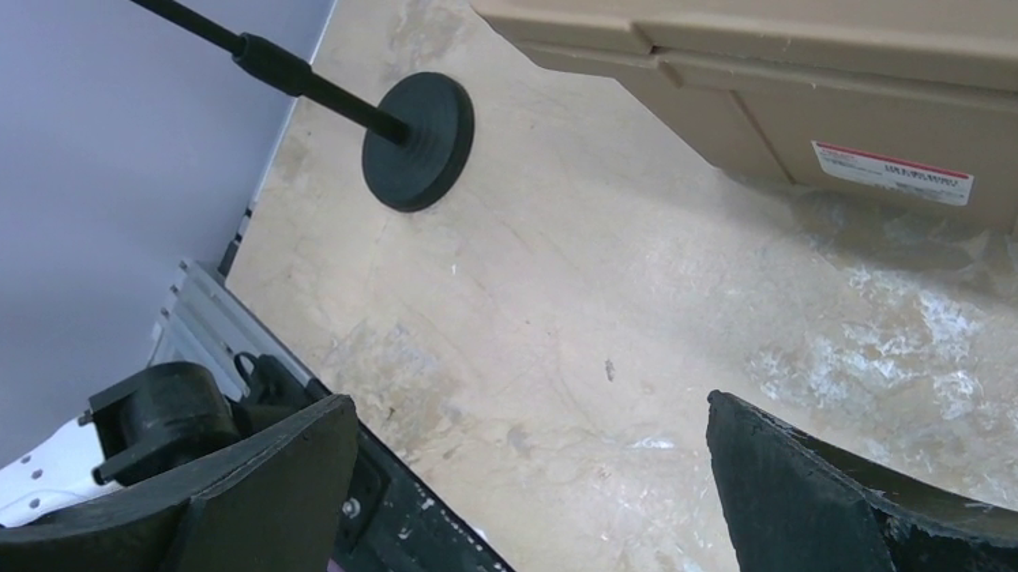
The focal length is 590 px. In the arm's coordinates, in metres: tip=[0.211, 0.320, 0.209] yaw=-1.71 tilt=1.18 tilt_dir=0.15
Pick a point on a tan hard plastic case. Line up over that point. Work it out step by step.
Tan hard plastic case: pixel (949, 85)
Going straight down, the gripper lands at: (744, 470)
Error right in the picture: about 0.100 m
Error up in the picture: about 0.067 m
Picture right, in the arm's axes = (cos(yaw), sin(yaw)) = (cos(-1.71), sin(-1.71)) = (-0.139, -0.990)
Picture up, in the arm's axes = (-sin(yaw), cos(yaw)) = (0.990, -0.139)
Move = error right * picture right + error up * picture up = 0.100 * (-0.139, -0.990) + 0.067 * (0.990, -0.139) = (0.052, -0.108) m
New position = tip + move = (0.211, 0.320) + (0.052, -0.108) = (0.263, 0.212) m
Distance to move = sqrt(0.052^2 + (-0.108)^2) = 0.120 m
Lined up before moving (within 0.02 m)? 0.120 >= 0.02, so no
